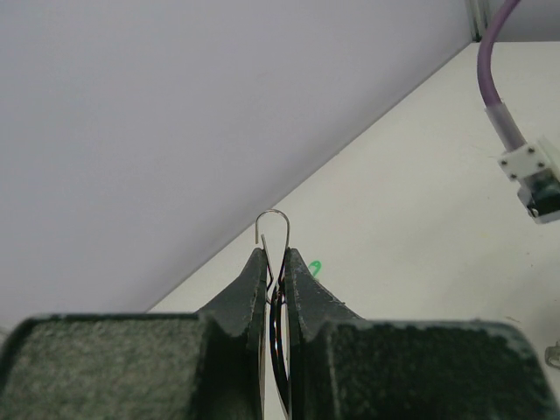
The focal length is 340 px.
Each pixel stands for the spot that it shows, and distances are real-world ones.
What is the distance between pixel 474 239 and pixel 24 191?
691 millimetres

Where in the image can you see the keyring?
[274, 229]

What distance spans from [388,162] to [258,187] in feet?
0.89

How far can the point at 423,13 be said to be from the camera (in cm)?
72.1

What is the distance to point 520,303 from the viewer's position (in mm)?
363

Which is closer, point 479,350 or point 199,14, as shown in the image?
point 479,350

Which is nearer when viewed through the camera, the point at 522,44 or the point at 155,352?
the point at 155,352

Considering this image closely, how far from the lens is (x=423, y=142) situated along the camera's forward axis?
622 millimetres

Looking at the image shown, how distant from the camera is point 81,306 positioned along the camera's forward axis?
686 mm

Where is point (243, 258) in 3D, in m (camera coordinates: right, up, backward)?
(-0.072, -0.088, -0.670)

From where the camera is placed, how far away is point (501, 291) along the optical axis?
1.246 feet

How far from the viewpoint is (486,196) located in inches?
18.69

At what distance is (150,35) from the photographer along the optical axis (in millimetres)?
546

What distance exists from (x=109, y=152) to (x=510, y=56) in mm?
773

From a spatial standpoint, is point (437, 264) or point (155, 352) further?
point (437, 264)

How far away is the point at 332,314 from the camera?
8.1cm

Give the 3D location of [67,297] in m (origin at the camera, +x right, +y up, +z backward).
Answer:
(-0.417, -0.164, -0.667)

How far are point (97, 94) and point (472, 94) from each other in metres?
0.67
